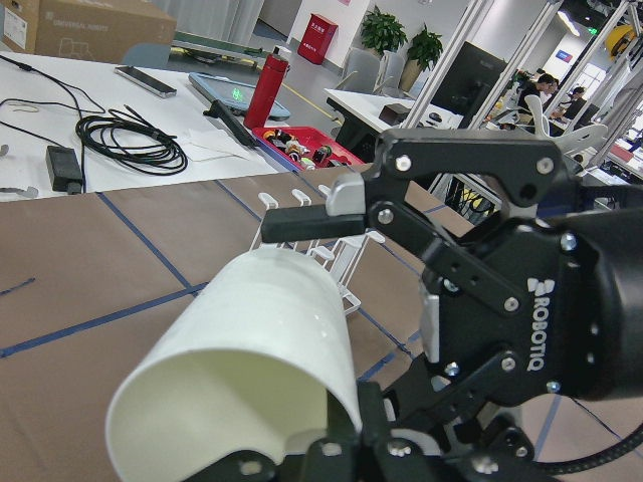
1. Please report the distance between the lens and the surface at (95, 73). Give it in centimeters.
123.7 centimeters
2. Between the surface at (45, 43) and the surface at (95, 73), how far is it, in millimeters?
1576 millimeters
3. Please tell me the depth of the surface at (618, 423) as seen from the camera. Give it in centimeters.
82.9 centimeters
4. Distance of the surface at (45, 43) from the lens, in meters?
2.423 meters
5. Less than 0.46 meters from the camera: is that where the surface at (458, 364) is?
yes
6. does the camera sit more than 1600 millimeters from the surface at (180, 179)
no
